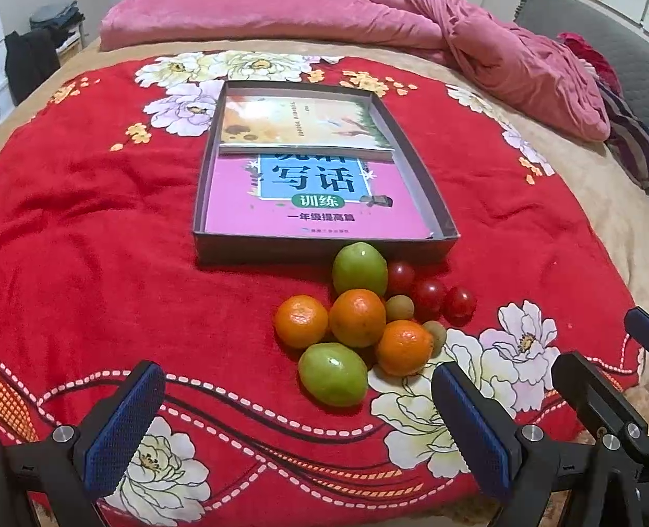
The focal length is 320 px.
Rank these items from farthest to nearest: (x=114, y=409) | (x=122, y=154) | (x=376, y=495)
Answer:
1. (x=122, y=154)
2. (x=376, y=495)
3. (x=114, y=409)

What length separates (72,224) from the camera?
0.835 ft

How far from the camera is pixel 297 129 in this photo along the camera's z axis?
1.217ft

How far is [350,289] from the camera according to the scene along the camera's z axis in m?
0.240

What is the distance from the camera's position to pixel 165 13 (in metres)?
0.550

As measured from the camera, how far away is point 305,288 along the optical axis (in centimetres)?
25.4

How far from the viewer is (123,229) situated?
0.843 feet

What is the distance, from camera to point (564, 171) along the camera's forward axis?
492 millimetres

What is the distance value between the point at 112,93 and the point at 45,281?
1.173 feet

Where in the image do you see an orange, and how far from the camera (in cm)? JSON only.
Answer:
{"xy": [404, 347], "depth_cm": 21.5}

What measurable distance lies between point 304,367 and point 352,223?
14.8 cm

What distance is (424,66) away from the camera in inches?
26.83

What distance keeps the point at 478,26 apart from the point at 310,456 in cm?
86.0

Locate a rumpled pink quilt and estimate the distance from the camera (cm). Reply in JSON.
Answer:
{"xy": [464, 39], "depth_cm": 59.2}

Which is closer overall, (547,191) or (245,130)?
(245,130)

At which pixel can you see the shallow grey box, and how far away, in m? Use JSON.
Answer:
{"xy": [323, 250], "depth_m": 0.254}

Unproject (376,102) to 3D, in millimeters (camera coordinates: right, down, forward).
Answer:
(81, -239, 432)

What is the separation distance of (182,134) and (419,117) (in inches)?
13.69

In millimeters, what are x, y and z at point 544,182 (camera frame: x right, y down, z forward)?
(353, -130, 415)

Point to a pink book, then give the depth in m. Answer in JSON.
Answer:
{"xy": [318, 206], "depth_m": 0.306}

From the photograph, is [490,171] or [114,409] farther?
[490,171]

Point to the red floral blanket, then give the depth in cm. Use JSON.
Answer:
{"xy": [63, 238], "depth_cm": 23.4}
